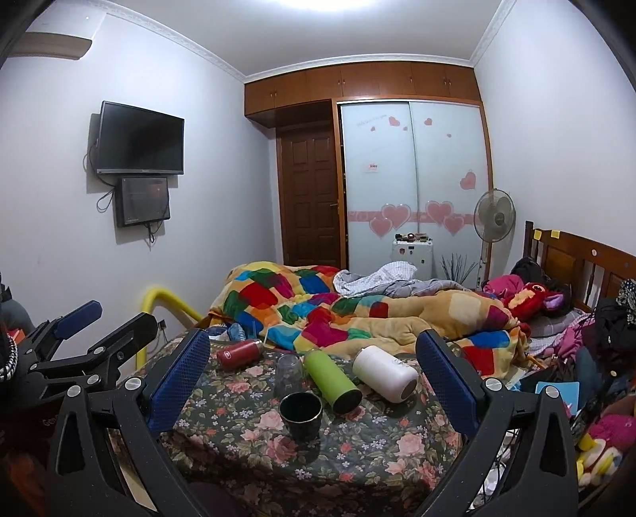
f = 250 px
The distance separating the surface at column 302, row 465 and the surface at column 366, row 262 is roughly 2.2 m.
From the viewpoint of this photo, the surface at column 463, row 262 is 2.0 m away.
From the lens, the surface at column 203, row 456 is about 0.4 m away.
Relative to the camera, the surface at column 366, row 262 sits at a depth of 2.4 m.
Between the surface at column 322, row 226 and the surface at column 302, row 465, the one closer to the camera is the surface at column 302, row 465.
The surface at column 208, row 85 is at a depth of 1.6 m.
